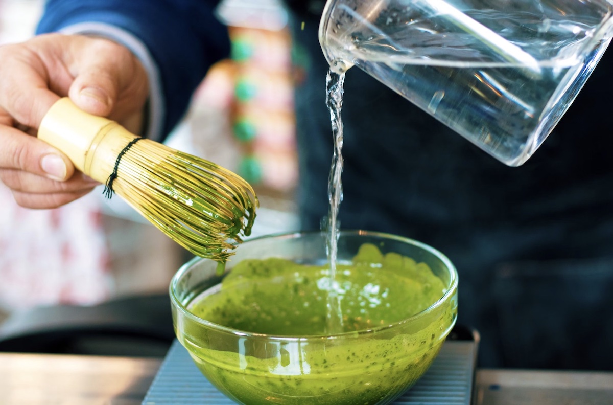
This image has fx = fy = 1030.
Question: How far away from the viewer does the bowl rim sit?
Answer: Close to 16.5 inches.

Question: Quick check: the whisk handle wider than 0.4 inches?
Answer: Yes.

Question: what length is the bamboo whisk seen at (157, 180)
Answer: That's around 4.2 inches.

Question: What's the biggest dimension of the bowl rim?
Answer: Maybe 5.0 inches.

